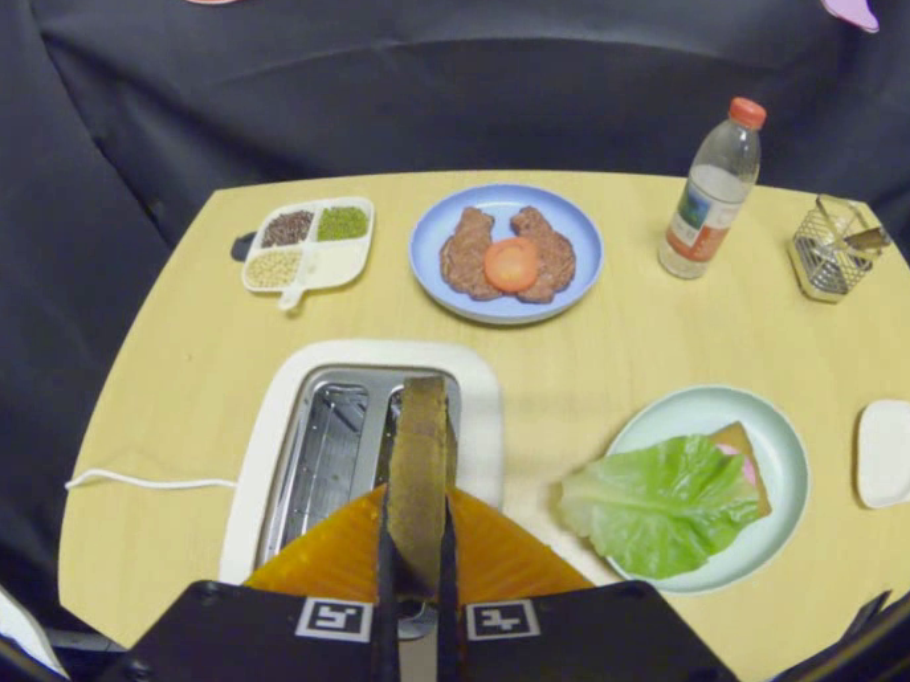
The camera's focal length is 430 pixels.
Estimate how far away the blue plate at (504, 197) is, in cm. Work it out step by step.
Real span ≈ 21.1 cm
Edges: (409, 254), (602, 254)
Apparent span = 602 - 409 = 193 px
Depth = focal length × real span / apparent span = 430 × 21.1 / 193 = 47.0 cm
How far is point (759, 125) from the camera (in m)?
0.247
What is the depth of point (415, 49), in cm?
52.5
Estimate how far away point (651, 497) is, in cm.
25.6
